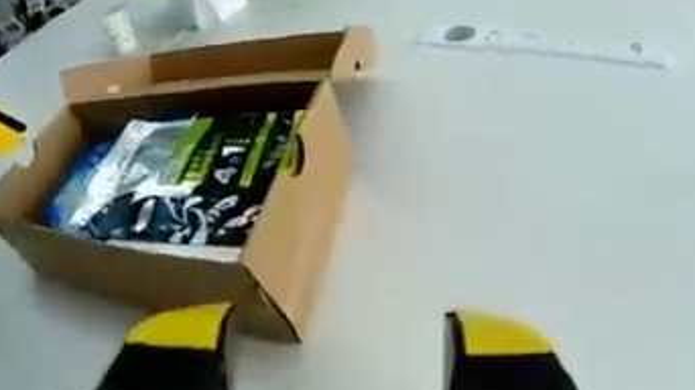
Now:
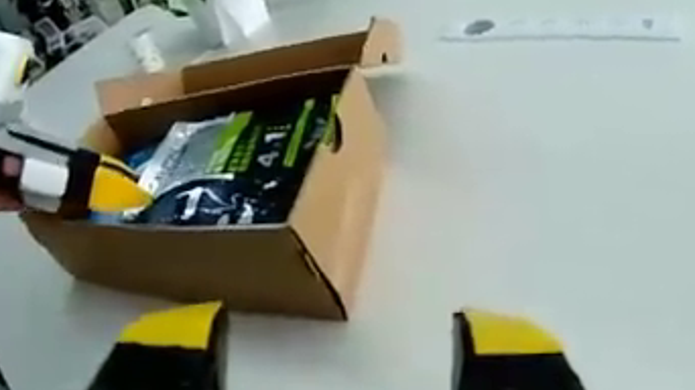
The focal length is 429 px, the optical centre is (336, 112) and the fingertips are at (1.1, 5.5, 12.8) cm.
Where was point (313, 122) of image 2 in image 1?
[274, 139]
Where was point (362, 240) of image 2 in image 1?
[320, 262]
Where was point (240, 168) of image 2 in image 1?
[196, 182]
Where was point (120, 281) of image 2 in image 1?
[80, 283]
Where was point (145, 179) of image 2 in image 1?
[99, 179]
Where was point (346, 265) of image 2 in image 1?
[301, 291]
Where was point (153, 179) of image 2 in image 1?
[107, 180]
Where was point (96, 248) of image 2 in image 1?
[53, 253]
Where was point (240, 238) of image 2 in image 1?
[190, 265]
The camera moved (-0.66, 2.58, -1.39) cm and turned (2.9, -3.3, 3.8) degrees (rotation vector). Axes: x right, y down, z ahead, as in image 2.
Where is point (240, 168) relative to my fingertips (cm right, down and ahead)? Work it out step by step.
Match in image 1: (196, 182)
Lens distortion: small
Corrected for the turn = (196, 182) rotated by (-2.9, 3.3, -3.8) degrees = (227, 211)
Parallax in y = 211 - 168 = 43 px
Pixels from centre = 211 - 112 = 99 px
Depth = (focal length × move down - pixels from centre × move ahead) / parallax = (429 × 2.58 - 99 × (-1.39)) / 43 = (1106.82 - (-137.61)) / 43 = 1244.43 / 43 = 28.9 cm
Right of the camera = (x - centre x) × depth / focal length = (240 - 336) × 28.9 / 429 = -6.5 cm
Down from the camera = (y - centre y) × depth / focal length = (168 - 112) × 28.9 / 429 = 3.8 cm
From the fingertips = (right, down, depth) - fingertips = (-6.5, 3.8, 28.9) - (1.1, 5.5, 12.8) = (-7.6, -1.7, 16.1) cm
Between the fingers? no
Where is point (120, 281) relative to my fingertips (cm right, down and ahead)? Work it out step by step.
Match in image 1: (80, 283)
Lens distortion: too large to triangulate
Estimated depth ≈ 29.9 cm
Right of the camera ≈ -17.6 cm
Down from the camera ≈ 13.8 cm
From the fingertips = (right, down, depth) - fingertips = (-17.6, 13.8, 29.9) - (1.1, 5.5, 12.8) = (-18.7, 8.3, 17.1) cm
Between the fingers? no
